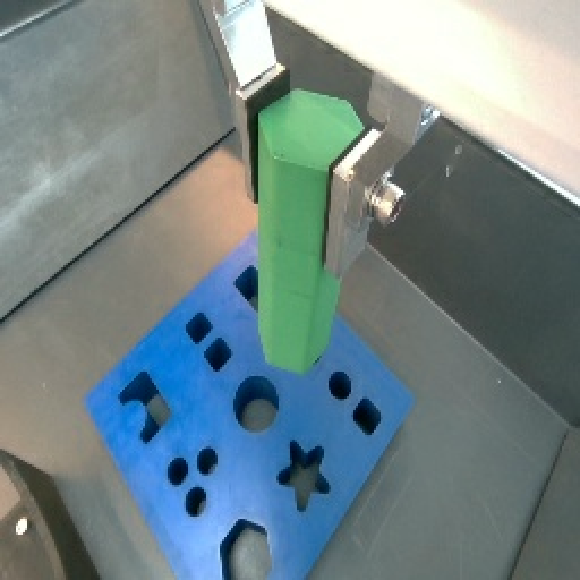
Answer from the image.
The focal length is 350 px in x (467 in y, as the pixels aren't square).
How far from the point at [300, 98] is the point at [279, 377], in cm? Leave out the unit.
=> 24.9
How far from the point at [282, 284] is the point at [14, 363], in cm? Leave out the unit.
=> 41.8
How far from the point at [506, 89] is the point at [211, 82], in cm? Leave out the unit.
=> 55.0
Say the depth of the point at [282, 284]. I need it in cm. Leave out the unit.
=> 14.7
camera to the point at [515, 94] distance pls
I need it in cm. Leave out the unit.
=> 6.2
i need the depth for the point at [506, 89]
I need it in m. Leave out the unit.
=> 0.062
